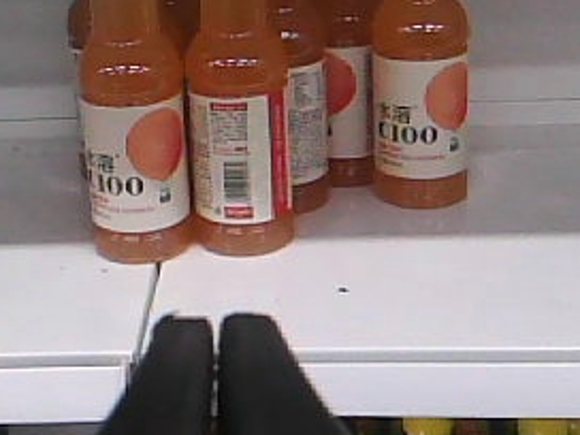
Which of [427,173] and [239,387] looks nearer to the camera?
[239,387]

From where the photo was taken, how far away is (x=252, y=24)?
2.012ft

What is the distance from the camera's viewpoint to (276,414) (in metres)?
0.10

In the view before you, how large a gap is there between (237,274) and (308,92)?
0.13m

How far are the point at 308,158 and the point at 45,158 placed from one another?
0.775 ft

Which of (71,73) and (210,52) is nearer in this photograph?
(210,52)

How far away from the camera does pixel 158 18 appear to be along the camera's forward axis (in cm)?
61.4

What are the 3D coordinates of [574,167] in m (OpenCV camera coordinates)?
(0.202, -0.037, 0.774)

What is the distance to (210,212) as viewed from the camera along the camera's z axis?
650 mm

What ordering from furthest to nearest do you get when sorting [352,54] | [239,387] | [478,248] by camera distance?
[352,54] → [478,248] → [239,387]

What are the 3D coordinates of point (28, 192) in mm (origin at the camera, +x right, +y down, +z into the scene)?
(-189, -17, 756)

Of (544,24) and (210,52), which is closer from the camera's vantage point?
(210,52)

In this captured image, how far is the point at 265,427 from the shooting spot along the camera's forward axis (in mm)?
93

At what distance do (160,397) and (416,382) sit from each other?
46.9 centimetres

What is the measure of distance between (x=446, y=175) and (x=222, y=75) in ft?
0.59

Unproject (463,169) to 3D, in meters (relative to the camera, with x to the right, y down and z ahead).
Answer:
(0.116, -0.033, 0.720)

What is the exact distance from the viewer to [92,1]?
60.6 centimetres

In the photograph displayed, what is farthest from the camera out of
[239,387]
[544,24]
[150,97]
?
[544,24]

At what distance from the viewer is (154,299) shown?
612mm

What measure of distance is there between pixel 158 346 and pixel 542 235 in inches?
23.42

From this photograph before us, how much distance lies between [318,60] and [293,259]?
13.2 centimetres

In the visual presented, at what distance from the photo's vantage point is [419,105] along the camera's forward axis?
68.4 centimetres

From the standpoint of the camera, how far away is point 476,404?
55.8 cm
